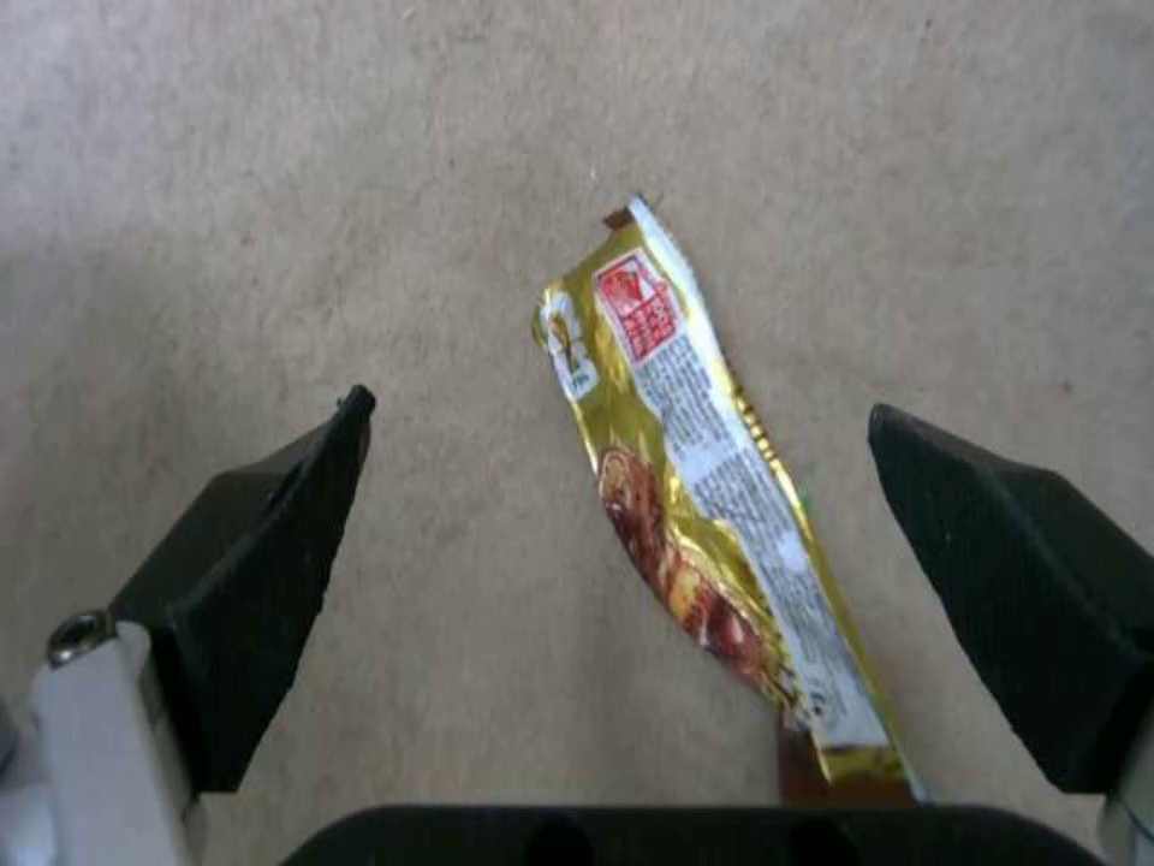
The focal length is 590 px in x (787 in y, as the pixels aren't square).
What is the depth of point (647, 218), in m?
0.264
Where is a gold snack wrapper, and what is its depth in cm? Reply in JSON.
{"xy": [691, 517], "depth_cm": 23.1}
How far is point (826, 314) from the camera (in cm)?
25.5
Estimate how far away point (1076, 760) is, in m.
0.075
